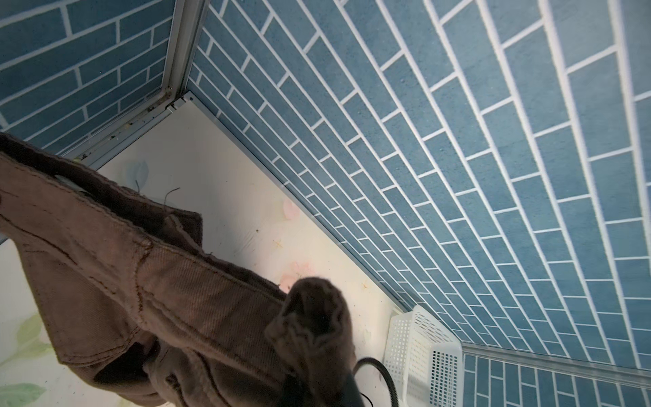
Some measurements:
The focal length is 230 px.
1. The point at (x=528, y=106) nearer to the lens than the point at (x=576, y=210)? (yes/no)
yes
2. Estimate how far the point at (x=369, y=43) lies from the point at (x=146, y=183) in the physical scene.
roughly 0.427 m
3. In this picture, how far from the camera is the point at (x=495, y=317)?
roughly 0.676 m
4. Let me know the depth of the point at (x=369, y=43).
roughly 0.320 m
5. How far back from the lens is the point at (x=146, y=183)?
roughly 0.410 m
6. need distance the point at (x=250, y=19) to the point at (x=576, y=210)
roughly 0.597 m
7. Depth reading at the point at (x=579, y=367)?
roughly 0.662 m
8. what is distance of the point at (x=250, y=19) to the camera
roughly 0.362 m
